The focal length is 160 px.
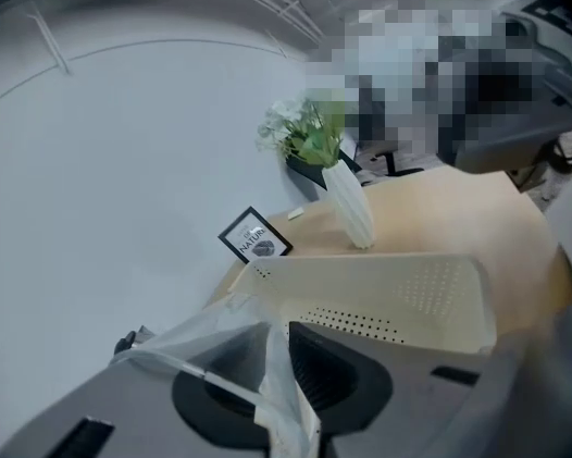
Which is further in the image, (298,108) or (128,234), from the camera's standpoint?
(128,234)

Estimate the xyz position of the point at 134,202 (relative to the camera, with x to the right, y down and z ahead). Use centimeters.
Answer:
(-54.5, -10.7, 45.7)

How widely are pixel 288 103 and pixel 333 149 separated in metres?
0.111

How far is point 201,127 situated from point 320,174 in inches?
30.61

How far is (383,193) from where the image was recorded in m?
0.470

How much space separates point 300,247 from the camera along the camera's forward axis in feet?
1.745

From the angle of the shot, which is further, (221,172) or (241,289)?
(221,172)

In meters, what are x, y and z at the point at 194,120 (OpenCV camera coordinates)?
(-0.452, -0.565, 0.687)

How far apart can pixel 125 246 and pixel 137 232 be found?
0.217ft

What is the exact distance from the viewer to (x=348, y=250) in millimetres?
394

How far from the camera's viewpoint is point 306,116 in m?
0.259

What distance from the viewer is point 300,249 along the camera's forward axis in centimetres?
52.1

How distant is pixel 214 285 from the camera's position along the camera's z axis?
25.24 inches

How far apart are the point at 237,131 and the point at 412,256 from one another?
41.64 inches

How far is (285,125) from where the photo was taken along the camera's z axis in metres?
0.272

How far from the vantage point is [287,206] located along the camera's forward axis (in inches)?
45.03

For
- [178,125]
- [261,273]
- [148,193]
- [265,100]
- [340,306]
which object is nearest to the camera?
[340,306]
